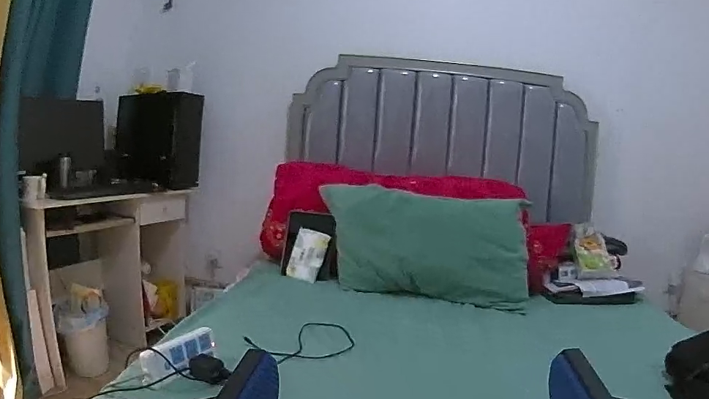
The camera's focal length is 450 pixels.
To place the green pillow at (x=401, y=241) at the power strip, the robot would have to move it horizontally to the left in the image.
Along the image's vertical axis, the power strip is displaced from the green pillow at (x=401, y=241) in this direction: down.
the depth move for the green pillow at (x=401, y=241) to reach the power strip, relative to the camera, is closer
